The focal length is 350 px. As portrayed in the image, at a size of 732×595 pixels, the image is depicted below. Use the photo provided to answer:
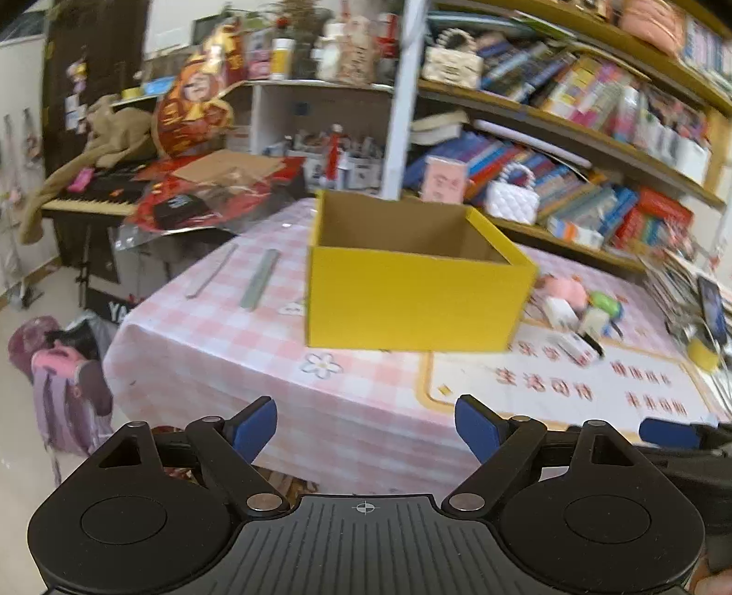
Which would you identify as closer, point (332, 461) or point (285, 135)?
point (332, 461)

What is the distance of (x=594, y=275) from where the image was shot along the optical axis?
26.89 inches

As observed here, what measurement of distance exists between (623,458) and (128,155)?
4.055ft

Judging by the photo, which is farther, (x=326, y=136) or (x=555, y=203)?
(x=326, y=136)

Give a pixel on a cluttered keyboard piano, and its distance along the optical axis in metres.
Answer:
(92,201), 0.715 metres

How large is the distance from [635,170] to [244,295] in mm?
1054

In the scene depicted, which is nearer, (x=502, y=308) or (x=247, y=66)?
(x=502, y=308)

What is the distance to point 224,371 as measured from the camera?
33.4 cm

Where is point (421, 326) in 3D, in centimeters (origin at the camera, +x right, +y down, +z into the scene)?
(5.8, 3.0, 35.7)

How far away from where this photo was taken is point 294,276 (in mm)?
488

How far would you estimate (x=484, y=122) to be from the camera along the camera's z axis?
2.277 feet

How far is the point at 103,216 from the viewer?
66.0 centimetres

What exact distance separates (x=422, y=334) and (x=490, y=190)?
0.546 m

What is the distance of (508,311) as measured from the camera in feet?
1.170

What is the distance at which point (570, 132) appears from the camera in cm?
68.2

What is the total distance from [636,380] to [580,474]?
1.530 feet

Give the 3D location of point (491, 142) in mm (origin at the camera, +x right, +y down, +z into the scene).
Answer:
(306, -383, 749)

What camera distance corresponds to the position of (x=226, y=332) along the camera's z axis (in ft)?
1.189
